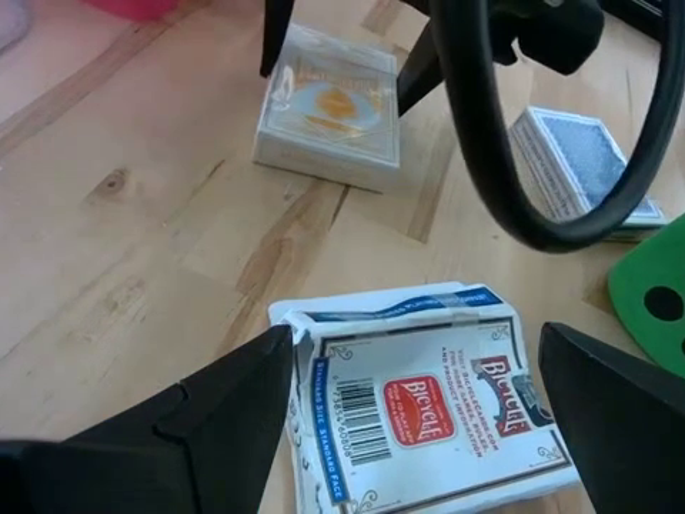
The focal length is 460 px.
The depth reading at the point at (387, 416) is 0.146 metres.
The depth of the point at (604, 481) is 0.077 metres.
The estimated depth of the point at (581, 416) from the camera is 0.084 metres.
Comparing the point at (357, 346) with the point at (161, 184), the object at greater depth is the point at (161, 184).
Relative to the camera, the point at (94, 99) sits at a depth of 0.208 metres.
